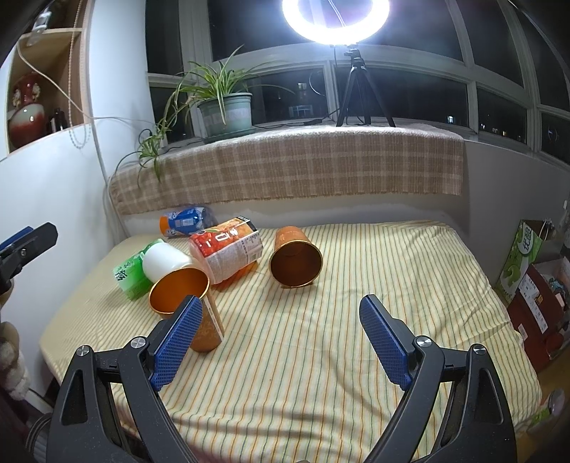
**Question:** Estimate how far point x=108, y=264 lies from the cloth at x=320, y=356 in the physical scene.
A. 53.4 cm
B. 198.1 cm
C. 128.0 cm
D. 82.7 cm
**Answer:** A.

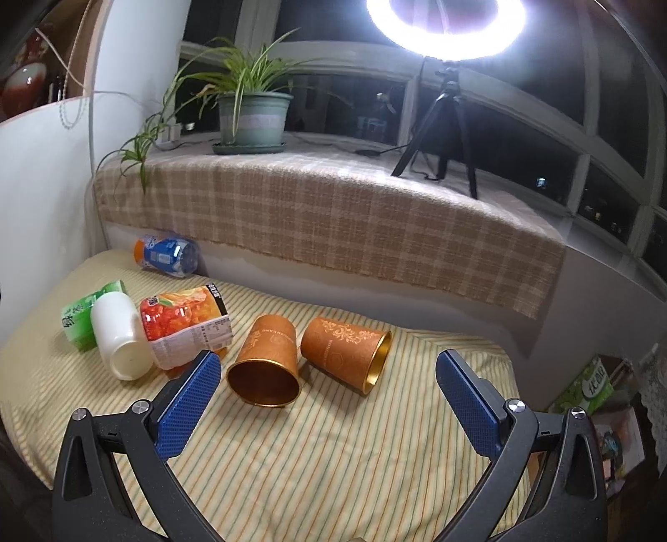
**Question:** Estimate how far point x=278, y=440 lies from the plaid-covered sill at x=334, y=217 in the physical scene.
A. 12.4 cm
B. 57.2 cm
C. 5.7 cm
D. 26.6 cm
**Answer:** D.

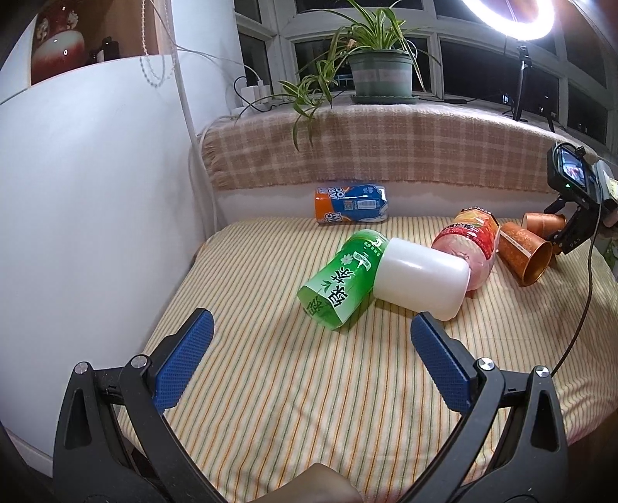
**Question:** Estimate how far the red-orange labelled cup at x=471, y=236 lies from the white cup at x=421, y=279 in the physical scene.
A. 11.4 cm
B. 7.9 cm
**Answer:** B.

